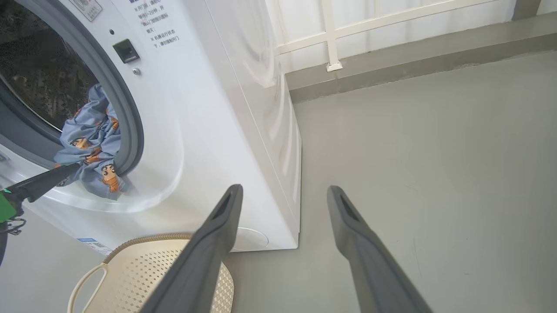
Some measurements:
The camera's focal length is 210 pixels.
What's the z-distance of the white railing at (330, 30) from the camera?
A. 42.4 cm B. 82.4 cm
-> B
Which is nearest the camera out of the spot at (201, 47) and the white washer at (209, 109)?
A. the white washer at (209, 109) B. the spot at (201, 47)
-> B
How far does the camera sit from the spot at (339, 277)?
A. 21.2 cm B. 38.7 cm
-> B
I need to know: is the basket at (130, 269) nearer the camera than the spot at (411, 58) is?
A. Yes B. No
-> A
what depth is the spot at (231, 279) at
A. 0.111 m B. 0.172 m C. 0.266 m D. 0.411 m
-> D
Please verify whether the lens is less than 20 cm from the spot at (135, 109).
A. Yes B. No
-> B
